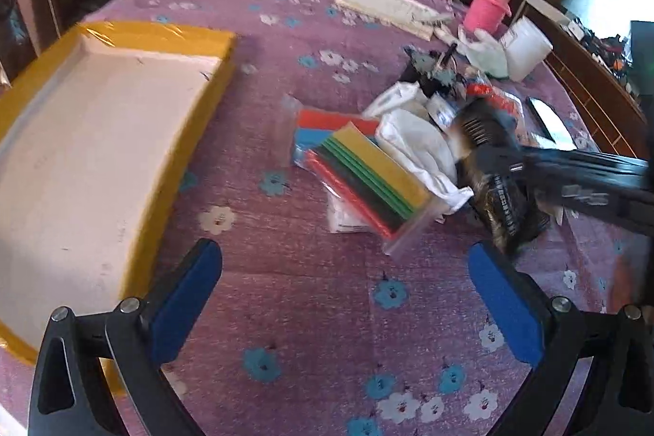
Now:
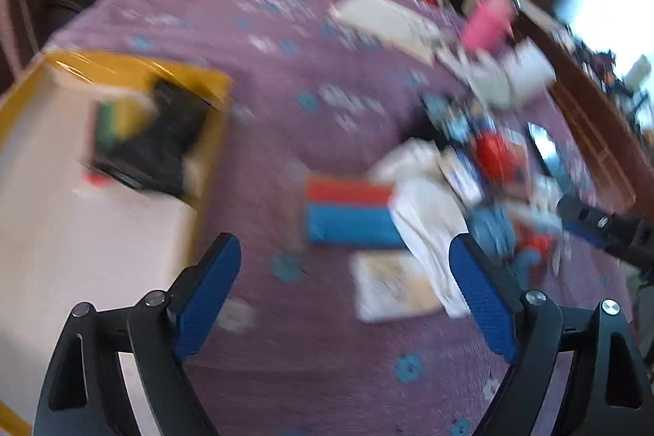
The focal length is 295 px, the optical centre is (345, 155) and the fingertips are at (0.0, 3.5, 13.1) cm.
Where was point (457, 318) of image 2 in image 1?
[447, 246]
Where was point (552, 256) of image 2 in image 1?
[554, 209]
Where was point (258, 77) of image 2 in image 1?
[263, 43]
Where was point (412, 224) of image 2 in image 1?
[396, 145]
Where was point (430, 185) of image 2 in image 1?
[415, 119]
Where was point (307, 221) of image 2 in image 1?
[297, 146]
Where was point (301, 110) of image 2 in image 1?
[300, 67]
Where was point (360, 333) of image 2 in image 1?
[340, 250]
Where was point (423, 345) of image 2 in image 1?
[408, 271]
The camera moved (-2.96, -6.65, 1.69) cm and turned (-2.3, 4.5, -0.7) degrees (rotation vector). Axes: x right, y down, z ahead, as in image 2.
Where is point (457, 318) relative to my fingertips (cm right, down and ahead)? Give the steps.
In image 1: (447, 246)
Lens distortion: too large to triangulate
Estimated depth ~ 20.1 cm
Right of the camera ~ 9.1 cm
Down from the camera ~ 13.3 cm
From the fingertips = (right, down, depth) - fingertips = (9.1, 13.3, 20.1) - (0.0, 3.5, 13.1) = (9.1, 9.8, 7.0) cm
Would closing now pinch that exact spot? no
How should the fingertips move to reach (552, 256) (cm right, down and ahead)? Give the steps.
In image 1: (554, 209)
Lens distortion: too large to triangulate
Estimated depth ~ 25.1 cm
Right of the camera ~ 22.7 cm
Down from the camera ~ 11.2 cm
From the fingertips = (right, down, depth) - fingertips = (22.7, 11.2, 25.1) - (0.0, 3.5, 13.1) = (22.7, 7.7, 12.0) cm
Would closing now pinch that exact spot? no
